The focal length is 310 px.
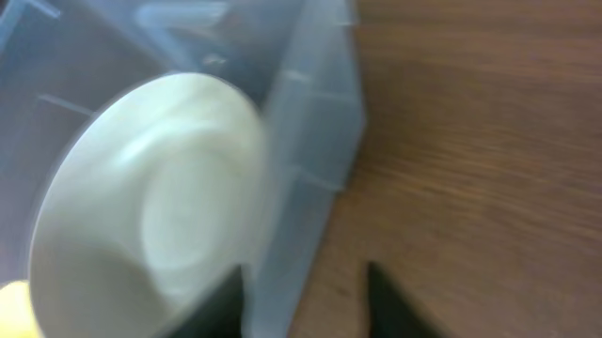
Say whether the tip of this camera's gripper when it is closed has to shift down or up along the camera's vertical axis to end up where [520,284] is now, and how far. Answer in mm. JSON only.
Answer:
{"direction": "down", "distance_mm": 33}

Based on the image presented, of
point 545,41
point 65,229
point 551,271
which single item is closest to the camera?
point 551,271

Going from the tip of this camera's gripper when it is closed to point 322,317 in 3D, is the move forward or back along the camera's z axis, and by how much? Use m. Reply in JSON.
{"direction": "forward", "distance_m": 0.118}

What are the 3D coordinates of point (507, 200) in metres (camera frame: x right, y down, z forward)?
(0.132, 0.021, 0.192)

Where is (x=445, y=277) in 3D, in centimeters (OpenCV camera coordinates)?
(9.3, 6.9, 19.2)

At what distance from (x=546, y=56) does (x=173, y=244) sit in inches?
12.39

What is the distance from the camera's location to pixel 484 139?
0.207 metres

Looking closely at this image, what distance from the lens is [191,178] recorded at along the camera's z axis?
26.7 cm

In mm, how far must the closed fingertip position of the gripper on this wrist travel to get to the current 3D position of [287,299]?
143

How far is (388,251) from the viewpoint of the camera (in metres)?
0.209

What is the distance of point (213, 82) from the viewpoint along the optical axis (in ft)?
0.730

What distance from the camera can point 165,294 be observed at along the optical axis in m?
0.245

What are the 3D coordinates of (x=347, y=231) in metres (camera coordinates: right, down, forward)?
(0.036, 0.047, 0.224)

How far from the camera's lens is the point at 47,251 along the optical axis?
0.224m

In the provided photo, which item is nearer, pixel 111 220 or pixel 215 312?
pixel 215 312

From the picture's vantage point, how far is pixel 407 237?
0.207m

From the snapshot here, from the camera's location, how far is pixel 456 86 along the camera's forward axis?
0.225 meters

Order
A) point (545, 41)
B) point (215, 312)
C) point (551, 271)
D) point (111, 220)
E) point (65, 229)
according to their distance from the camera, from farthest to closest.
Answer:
point (111, 220), point (65, 229), point (545, 41), point (551, 271), point (215, 312)

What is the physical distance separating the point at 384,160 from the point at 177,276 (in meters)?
0.190

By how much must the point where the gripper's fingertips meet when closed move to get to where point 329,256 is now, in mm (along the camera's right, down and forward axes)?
(23, 30, 128)

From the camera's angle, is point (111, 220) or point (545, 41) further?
point (111, 220)

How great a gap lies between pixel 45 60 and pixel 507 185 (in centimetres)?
35.8

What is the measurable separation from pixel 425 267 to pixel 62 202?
0.282 meters

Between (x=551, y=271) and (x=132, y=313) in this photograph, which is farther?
(x=132, y=313)

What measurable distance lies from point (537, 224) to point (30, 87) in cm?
38.0

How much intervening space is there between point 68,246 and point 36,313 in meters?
0.053

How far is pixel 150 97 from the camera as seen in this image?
25.8cm
